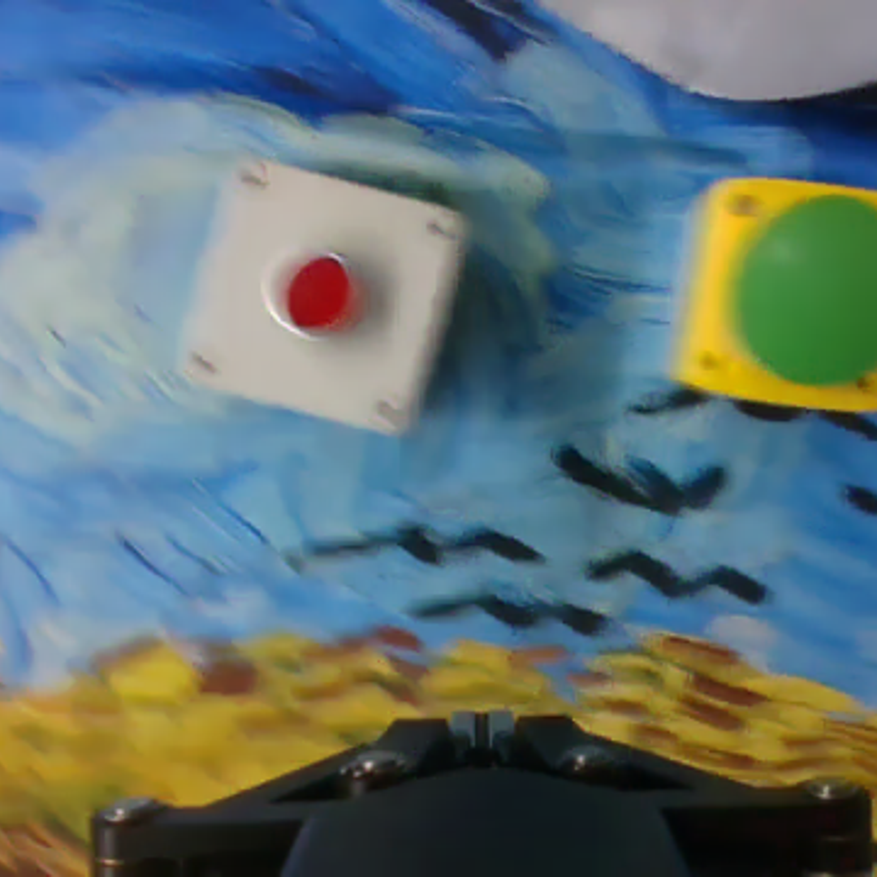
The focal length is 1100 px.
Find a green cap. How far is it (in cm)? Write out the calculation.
Position in the image: (827, 278)
Opposite edges: (776, 217), (876, 367)
Span in pixels = √((876 - 776)² + (367 - 217)²) = 180 px
Physical span ≈ 5.8 cm
Depth = focal length · physical span / span in pixels = 1100 · 5.8 / 180 = 35.4 cm
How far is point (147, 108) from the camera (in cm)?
42.0
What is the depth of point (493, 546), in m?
0.439
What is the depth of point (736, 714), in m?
0.447
